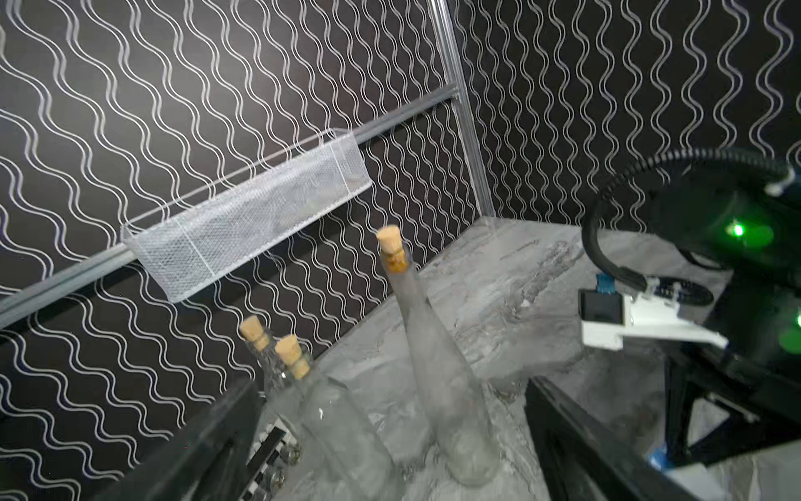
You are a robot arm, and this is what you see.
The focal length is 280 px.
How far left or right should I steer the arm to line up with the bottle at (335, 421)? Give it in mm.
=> left by 64
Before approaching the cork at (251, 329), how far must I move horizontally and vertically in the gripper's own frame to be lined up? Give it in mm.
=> left by 173; down by 159
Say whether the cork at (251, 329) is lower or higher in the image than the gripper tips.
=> higher
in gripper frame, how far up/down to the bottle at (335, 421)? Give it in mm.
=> down by 216
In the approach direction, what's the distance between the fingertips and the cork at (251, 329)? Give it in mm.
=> 193
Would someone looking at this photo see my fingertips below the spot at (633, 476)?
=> no
